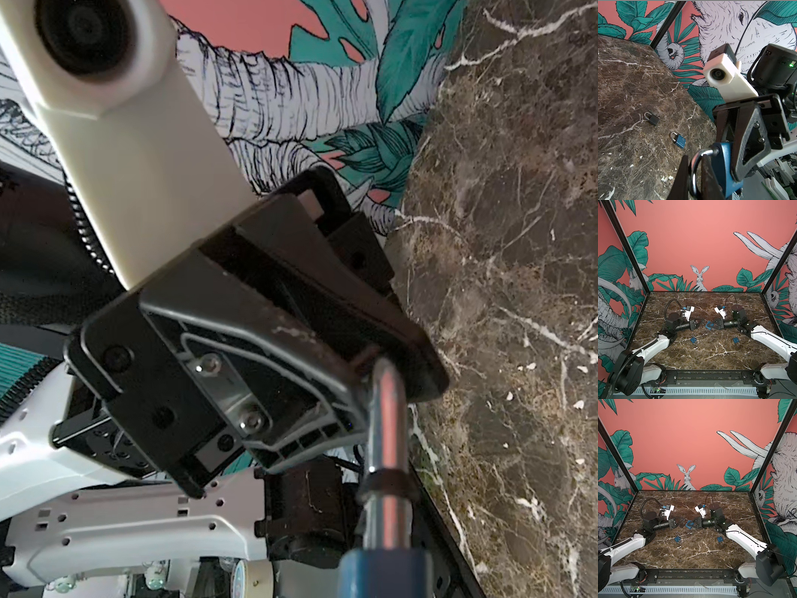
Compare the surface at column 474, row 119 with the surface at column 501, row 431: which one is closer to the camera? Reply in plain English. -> Should be the surface at column 501, row 431.
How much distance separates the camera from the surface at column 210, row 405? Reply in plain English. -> 165 mm.
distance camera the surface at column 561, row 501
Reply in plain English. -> Roughly 311 mm.
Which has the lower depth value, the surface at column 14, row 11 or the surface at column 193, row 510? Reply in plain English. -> The surface at column 14, row 11 is nearer the lens.
